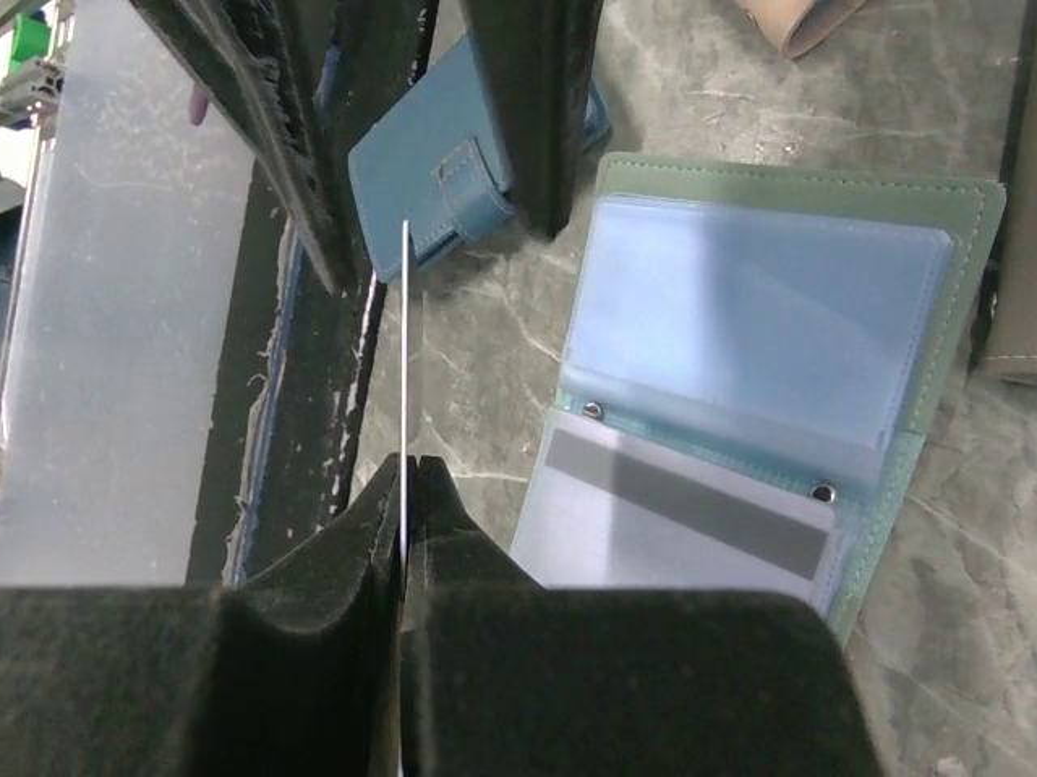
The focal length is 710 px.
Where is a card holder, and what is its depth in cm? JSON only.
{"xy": [778, 290], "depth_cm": 18.3}
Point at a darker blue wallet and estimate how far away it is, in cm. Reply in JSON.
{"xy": [430, 162], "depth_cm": 26.6}
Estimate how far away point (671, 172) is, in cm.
20.6
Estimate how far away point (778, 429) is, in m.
0.182
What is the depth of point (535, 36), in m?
0.113
